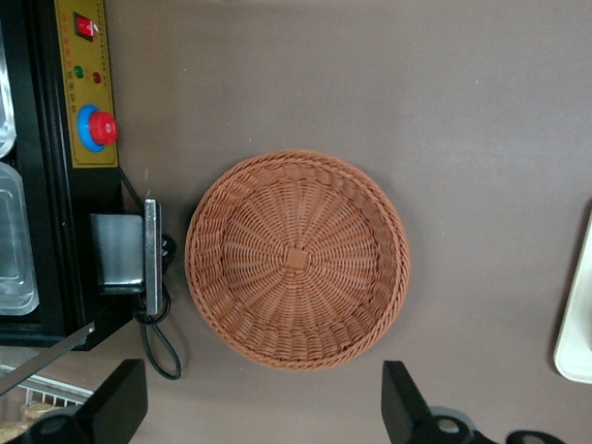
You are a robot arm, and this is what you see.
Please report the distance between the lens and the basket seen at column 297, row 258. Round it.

22 inches.

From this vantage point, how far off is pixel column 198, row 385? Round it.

25 inches.

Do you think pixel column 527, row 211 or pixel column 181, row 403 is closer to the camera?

Pixel column 527, row 211.

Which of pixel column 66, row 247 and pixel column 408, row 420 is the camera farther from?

Pixel column 66, row 247.

